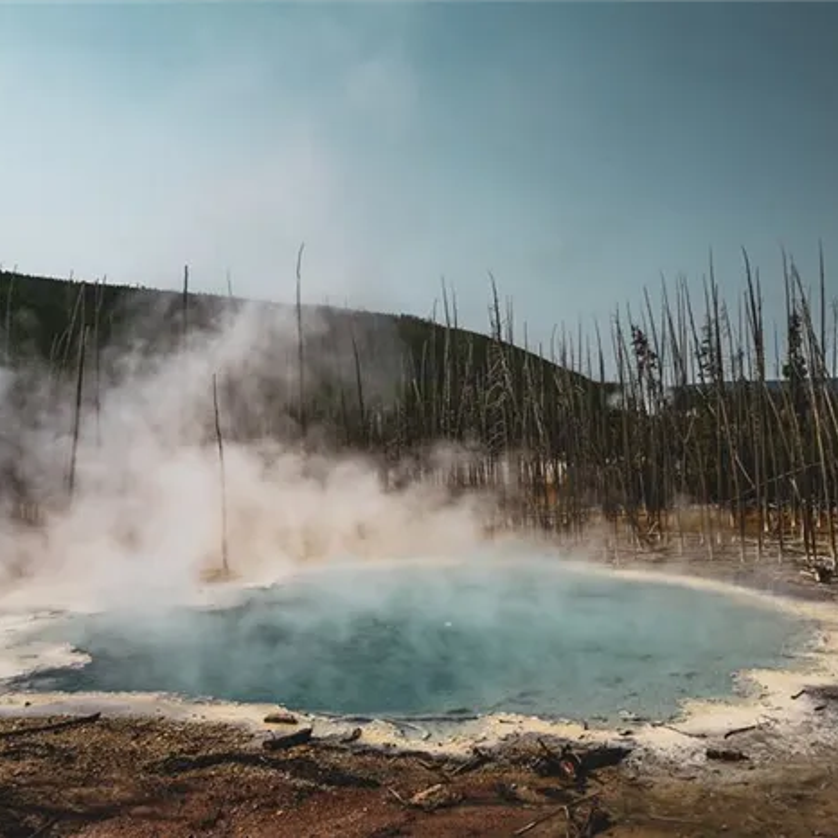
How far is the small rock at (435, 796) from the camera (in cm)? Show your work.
Opposite edges: (411, 805), (458, 790)
Actual size ≈ 28.3 cm
Size in pixels = √((458 − 411)² + (805 − 790)²) = 49 px
Focal length ≈ 700 px
Depth = focal length × actual size / size in pixels = 700 × 28.3 / 49 = 404.3 cm
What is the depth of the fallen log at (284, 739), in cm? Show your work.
Opposite edges: (263, 748), (312, 733)
Actual size ≈ 36.1 cm
Size in pixels = √((312 − 263)² + (748 − 733)²) = 51 px
Depth = focal length × actual size / size in pixels = 700 × 36.1 / 51 = 495.5 cm
